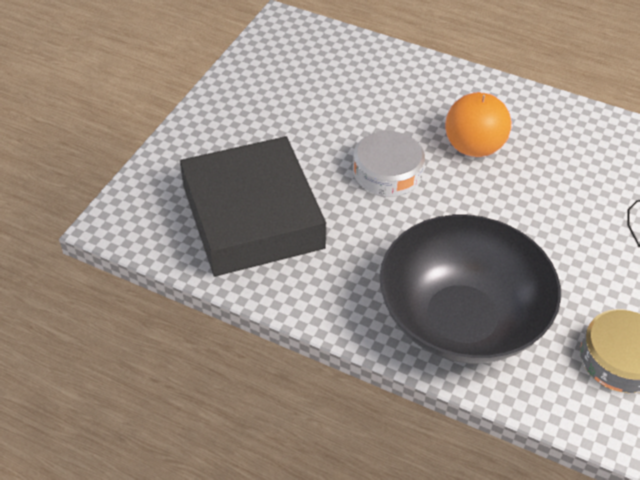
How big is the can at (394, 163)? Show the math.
True size: about 8.1 cm
Edges: (354, 159), (423, 167)
Size in pixels = sqrt((423 - 354)^2 + (167 - 159)^2) = 69 px
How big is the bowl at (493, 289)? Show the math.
True size: about 18.4 cm
Edges: (380, 289), (560, 289)
Size in pixels = 560 - 380 = 180 px
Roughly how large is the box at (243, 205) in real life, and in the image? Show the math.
True size: about 13.4 cm
Edges: (194, 218), (311, 189)
Size in pixels = sqrt((311 - 194)^2 + (218 - 189)^2) = 121 px
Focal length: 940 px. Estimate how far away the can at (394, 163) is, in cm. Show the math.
Depth = focal length * true size / size in pixels = 940 * 8.1 / 69 = 110.3 cm
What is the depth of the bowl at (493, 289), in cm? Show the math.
Depth = focal length * true size / size in pixels = 940 * 18.4 / 180 = 96.1 cm
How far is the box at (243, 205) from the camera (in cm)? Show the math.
Depth = focal length * true size / size in pixels = 940 * 13.4 / 121 = 104.1 cm
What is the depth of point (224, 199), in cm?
104.8
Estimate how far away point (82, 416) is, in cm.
173.0
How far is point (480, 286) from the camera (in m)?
1.027
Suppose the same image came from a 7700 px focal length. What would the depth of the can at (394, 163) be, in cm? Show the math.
Depth = focal length * true size / size in pixels = 7700 * 8.1 / 69 = 903.9 cm
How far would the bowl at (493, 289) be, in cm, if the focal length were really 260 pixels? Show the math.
Depth = focal length * true size / size in pixels = 260 * 18.4 / 180 = 26.6 cm
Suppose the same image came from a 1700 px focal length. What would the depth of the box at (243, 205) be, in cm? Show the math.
Depth = focal length * true size / size in pixels = 1700 * 13.4 / 121 = 188.3 cm
